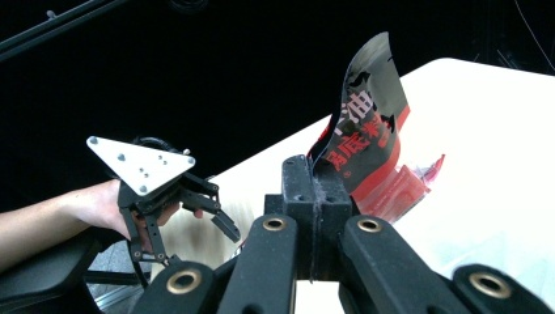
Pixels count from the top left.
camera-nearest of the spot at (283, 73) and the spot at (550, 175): the spot at (550, 175)
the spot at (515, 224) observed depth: 24 cm
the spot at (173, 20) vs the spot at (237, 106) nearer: the spot at (173, 20)
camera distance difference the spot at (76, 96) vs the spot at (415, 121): 50 cm
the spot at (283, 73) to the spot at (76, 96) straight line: 69 cm
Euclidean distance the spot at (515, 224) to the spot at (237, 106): 93 cm
